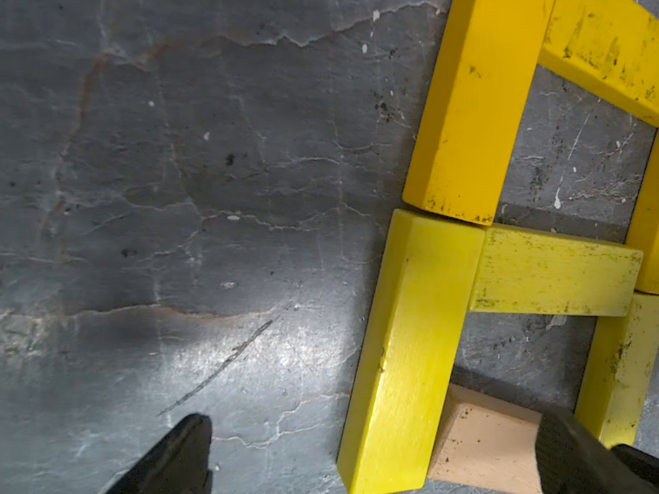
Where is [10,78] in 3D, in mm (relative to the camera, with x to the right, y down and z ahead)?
(-71, -36, 99)

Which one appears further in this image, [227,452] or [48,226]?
[227,452]

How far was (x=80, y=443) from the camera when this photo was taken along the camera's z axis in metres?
0.126

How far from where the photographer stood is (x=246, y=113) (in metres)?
0.116

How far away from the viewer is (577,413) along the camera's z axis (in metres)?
0.197

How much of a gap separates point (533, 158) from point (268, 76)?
4.12 inches

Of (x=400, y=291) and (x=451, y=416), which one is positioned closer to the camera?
(x=400, y=291)

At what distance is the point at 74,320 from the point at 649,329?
224 mm

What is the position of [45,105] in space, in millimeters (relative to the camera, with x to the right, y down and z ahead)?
(-66, -31, 103)

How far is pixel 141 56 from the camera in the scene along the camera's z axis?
105 millimetres

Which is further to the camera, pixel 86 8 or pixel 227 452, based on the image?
pixel 227 452

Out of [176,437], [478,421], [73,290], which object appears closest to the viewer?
[176,437]

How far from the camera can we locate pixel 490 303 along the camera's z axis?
14.6cm

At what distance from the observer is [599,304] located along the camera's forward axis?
0.166 meters

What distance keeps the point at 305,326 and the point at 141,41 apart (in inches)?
3.48

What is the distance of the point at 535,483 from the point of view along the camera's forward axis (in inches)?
6.96

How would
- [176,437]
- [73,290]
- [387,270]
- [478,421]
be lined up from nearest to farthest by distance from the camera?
1. [176,437]
2. [73,290]
3. [387,270]
4. [478,421]

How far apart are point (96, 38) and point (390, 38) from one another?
0.078 m

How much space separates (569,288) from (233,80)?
0.141m

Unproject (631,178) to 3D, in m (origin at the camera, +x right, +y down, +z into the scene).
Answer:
(0.138, -0.029, 0.174)

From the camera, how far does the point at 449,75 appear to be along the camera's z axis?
0.120 metres

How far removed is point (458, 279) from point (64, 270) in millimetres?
112

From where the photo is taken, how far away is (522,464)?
171 mm
